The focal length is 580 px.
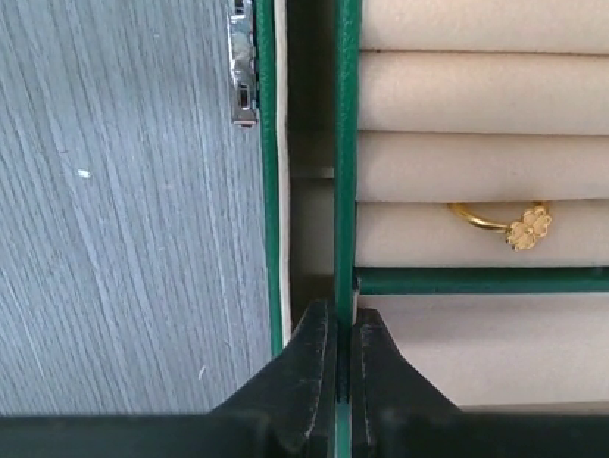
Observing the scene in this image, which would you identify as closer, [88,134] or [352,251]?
[352,251]

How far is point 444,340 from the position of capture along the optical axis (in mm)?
169

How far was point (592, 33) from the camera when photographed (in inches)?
4.55

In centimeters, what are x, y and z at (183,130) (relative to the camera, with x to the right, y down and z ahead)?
(-3.9, -3.2, 19.2)

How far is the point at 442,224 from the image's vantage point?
0.14 m

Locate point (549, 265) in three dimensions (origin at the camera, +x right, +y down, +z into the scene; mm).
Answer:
(63, 9, 142)

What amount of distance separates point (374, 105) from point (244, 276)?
11.8 centimetres

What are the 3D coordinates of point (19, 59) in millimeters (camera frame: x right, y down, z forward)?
(-84, -50, 180)

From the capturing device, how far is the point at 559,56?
12.1 centimetres

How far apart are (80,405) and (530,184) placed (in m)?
0.21

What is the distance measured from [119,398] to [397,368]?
18.8cm

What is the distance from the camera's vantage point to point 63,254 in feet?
0.70

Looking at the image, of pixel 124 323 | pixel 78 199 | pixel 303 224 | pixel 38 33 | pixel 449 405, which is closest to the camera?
pixel 449 405

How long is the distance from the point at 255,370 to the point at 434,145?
0.496 feet

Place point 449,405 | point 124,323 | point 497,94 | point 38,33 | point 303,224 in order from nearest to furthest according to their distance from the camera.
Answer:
1. point 449,405
2. point 497,94
3. point 303,224
4. point 38,33
5. point 124,323

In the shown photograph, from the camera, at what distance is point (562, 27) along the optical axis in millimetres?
115

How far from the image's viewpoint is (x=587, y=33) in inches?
4.55

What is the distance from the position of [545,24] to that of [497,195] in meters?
0.04

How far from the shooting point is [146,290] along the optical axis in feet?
0.73

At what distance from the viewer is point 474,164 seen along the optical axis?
12.9 cm

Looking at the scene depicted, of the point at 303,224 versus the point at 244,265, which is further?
the point at 244,265

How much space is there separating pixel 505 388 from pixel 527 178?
0.09m

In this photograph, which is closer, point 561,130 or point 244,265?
point 561,130
